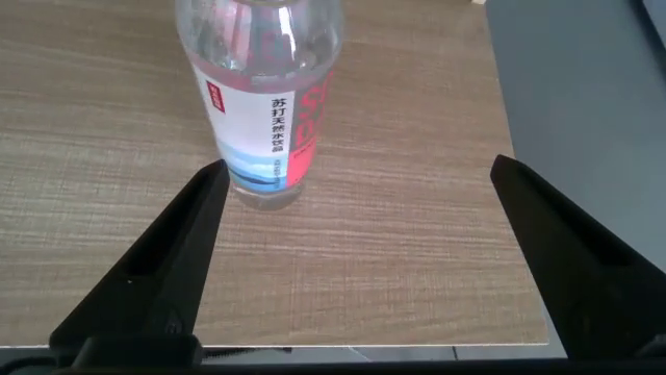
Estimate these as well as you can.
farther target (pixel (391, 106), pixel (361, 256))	pixel (391, 106)
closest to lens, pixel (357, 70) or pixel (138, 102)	pixel (138, 102)
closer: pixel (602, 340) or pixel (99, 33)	pixel (602, 340)
